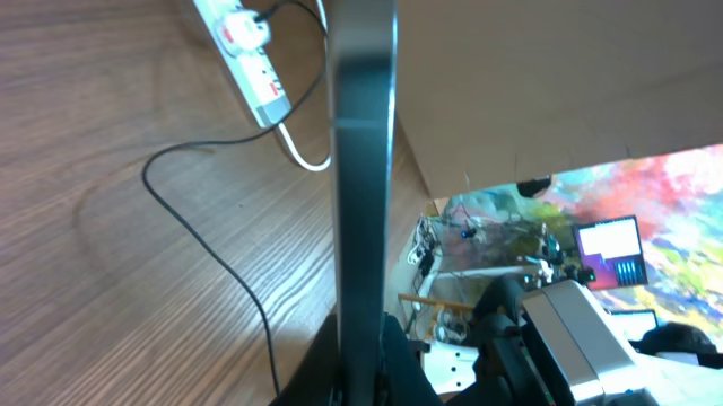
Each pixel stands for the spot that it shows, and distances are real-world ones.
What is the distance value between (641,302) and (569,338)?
9.804 feet

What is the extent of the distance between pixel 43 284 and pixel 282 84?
407 mm

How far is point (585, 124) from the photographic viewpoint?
2.361 ft

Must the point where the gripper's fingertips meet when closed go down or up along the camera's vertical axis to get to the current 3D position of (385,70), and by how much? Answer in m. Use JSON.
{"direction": "up", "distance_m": 0.050}

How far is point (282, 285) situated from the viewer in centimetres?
52.1

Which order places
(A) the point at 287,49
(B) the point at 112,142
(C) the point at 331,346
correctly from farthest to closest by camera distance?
(A) the point at 287,49, (B) the point at 112,142, (C) the point at 331,346

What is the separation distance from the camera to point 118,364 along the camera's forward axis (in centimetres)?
34.1

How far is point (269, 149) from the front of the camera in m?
0.54

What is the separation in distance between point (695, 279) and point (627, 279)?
1.403ft

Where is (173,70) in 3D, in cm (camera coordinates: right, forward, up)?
(-22.5, 43.3, 16.0)

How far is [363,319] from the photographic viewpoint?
0.210 ft

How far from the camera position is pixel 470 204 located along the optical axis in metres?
2.63

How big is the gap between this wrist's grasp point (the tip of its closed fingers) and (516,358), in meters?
0.12

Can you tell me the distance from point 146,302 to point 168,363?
0.226 feet

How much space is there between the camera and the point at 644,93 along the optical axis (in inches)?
25.55

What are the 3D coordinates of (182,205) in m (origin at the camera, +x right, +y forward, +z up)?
(-0.205, 0.416, -0.002)

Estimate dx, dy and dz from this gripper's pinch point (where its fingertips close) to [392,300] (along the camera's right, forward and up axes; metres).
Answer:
(0.196, 2.263, -0.587)

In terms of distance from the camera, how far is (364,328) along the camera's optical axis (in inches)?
2.56

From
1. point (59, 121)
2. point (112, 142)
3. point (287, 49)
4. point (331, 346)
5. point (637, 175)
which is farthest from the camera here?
point (637, 175)

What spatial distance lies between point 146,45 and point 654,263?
2.85 meters

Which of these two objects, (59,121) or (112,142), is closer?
(59,121)

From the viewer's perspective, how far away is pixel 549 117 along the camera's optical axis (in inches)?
29.22

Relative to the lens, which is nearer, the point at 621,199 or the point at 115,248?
the point at 115,248

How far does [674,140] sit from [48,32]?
930 millimetres

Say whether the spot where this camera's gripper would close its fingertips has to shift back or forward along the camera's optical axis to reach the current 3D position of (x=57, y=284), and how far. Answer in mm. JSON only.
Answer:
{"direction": "forward", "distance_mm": 218}

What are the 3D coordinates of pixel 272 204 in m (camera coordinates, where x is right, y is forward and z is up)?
(-0.129, 0.527, -0.001)

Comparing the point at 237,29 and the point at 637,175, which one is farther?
the point at 637,175
